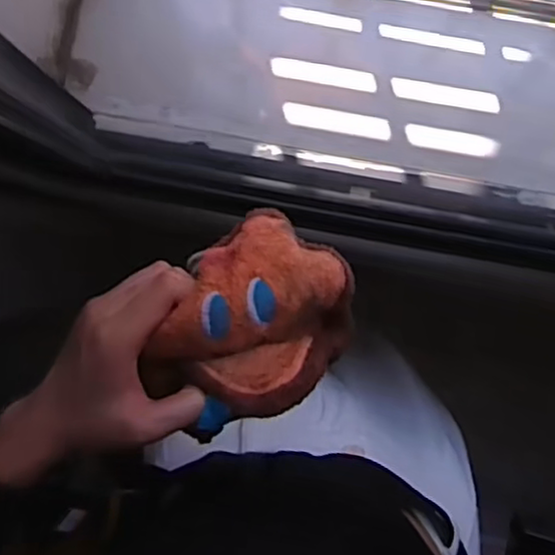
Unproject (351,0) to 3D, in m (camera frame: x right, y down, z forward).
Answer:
(0.069, -0.260, 0.637)

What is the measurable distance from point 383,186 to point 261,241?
0.285 metres

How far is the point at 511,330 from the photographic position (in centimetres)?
114.7

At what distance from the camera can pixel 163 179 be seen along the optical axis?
0.559 metres

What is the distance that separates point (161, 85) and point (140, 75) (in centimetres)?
2.2

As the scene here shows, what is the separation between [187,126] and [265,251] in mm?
295

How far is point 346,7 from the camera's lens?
637 mm

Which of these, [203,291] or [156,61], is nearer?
[203,291]

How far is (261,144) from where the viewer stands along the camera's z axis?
0.627 meters

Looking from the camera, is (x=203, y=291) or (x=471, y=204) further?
(x=471, y=204)

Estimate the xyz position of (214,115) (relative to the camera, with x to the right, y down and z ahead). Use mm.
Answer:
(-59, -152, 632)

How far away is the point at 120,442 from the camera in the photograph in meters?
0.354

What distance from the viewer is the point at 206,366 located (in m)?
0.363

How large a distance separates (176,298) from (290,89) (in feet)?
1.140

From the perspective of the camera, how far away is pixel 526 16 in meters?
0.644

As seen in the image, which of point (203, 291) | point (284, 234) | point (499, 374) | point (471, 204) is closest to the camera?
point (203, 291)

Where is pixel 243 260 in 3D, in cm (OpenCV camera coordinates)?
(-1.8, -0.9, 36.0)

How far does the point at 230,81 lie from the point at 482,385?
805 mm

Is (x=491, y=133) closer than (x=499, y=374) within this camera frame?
Yes

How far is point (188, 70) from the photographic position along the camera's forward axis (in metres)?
0.641

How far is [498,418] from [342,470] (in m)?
0.766

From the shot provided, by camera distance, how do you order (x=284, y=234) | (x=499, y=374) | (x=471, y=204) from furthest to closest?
1. (x=499, y=374)
2. (x=471, y=204)
3. (x=284, y=234)

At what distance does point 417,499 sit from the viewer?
0.543 meters
